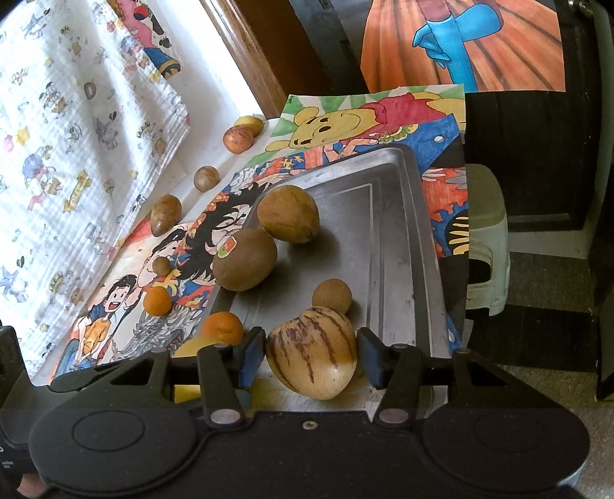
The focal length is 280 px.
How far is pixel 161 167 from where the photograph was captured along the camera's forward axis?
0.46 meters

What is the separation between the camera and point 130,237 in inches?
17.54

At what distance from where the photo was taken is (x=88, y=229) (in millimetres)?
354

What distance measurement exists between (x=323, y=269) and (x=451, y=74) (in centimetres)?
68.3

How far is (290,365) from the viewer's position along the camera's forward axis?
125 millimetres

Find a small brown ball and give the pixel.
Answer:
[331, 296]

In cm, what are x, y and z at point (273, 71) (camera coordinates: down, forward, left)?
(-41.3, 51.2, 8.0)

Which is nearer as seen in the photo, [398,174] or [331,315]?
[331,315]

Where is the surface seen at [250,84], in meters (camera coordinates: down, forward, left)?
(-0.403, 0.544, 0.135)

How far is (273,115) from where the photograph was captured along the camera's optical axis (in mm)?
598

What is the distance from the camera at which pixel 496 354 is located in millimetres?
646

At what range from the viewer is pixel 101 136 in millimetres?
355

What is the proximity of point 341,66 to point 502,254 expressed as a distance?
0.64m

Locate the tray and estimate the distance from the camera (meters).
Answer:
[402, 214], 0.235 meters

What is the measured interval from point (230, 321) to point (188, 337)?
69 millimetres

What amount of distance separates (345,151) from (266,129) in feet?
1.08

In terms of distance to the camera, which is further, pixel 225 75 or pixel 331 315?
pixel 225 75

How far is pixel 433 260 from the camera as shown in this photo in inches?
7.00

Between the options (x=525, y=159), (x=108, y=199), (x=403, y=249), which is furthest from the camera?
(x=525, y=159)
